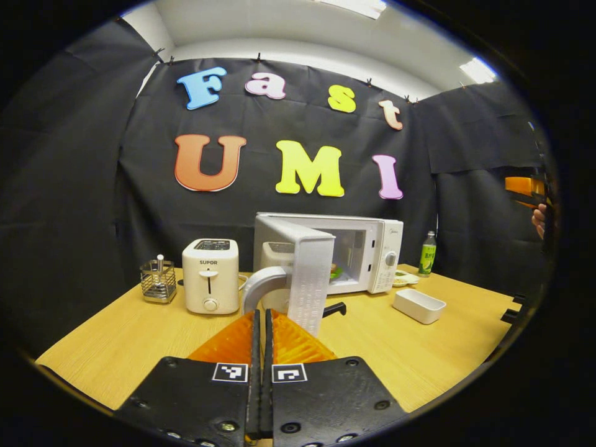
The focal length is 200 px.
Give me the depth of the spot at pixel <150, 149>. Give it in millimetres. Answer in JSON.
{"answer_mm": 629}

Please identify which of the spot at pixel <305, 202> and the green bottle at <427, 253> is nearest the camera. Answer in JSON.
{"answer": "green bottle at <427, 253>"}

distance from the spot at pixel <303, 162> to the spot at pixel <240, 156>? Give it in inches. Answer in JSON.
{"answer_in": 11.5}

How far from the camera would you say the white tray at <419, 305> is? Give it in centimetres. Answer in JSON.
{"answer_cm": 37.2}

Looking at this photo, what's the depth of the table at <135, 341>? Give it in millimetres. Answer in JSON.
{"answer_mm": 192}

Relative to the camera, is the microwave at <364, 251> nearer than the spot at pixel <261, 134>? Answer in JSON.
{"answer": true}

